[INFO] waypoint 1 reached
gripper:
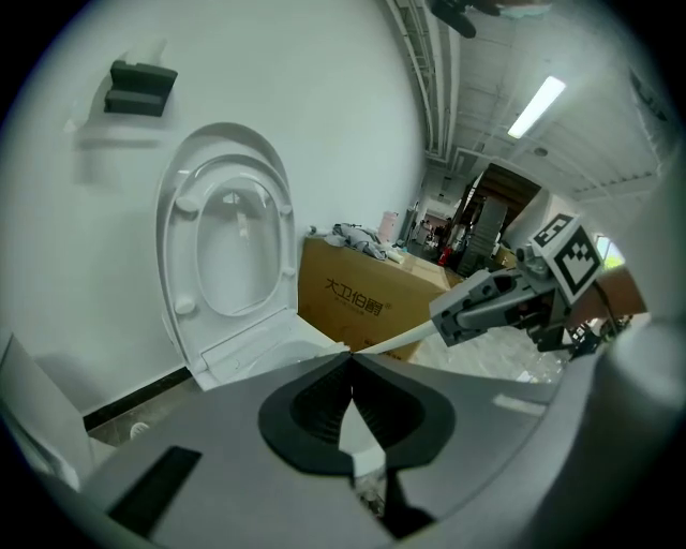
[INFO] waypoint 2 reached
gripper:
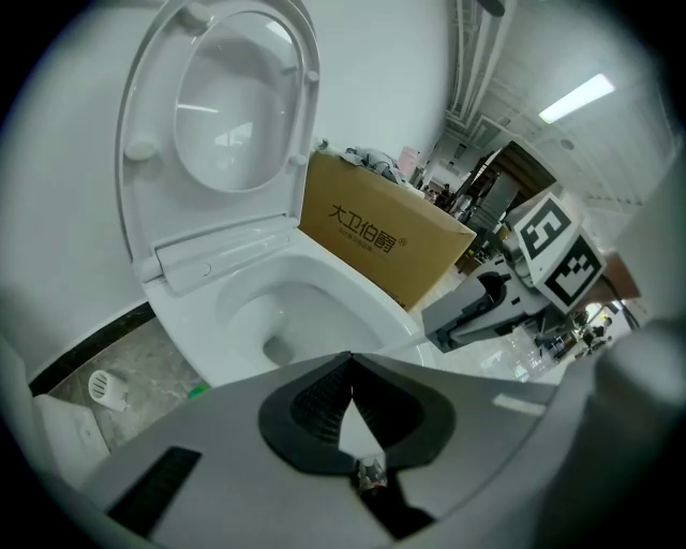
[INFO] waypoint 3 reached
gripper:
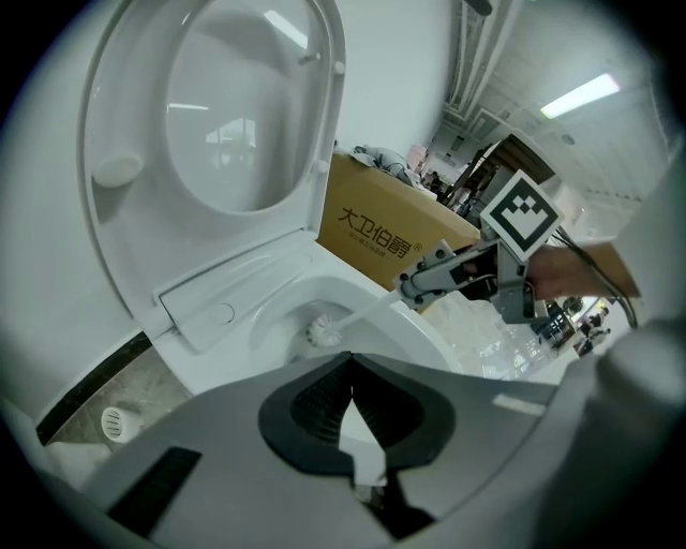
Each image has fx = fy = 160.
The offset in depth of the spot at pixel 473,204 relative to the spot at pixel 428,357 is 224.6 cm.
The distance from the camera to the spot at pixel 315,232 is 39.6 cm.
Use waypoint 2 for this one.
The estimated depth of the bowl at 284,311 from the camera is 44.2 cm.
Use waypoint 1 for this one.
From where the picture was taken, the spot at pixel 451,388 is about 5.3 cm away.
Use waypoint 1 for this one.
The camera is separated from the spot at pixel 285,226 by 44.5 cm.
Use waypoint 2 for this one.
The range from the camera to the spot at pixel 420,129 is 158.5 cm.
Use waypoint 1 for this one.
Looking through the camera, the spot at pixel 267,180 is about 34.5 cm away.
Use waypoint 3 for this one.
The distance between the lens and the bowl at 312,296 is 36.4 cm.
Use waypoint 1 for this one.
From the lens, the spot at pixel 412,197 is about 319.7 cm away.
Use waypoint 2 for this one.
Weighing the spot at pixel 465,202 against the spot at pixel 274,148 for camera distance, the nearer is the spot at pixel 274,148.
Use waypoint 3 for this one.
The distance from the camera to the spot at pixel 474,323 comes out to 134.1 cm.
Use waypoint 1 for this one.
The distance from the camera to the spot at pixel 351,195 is 115.1 cm.
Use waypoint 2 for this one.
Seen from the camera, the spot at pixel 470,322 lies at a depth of 16.5 cm.
